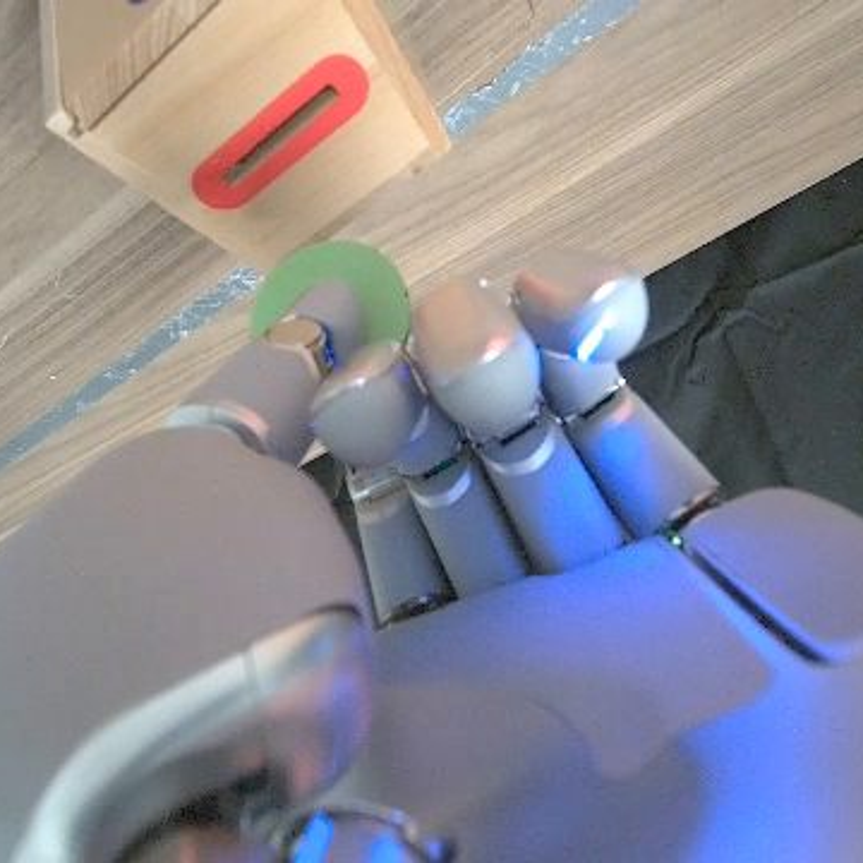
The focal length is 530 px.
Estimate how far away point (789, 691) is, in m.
0.056
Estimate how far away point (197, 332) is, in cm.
35.6
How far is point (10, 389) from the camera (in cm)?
34.6
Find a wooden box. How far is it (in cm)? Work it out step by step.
Location: (238, 97)
Endpoints: (58, 134), (444, 134)
Size in the image = 444 - 58 = 386 px
Real size ≈ 11.4 cm
Distance from the camera = focal length × real size / size in the image = 530 × 11.4 / 386 = 15.7 cm
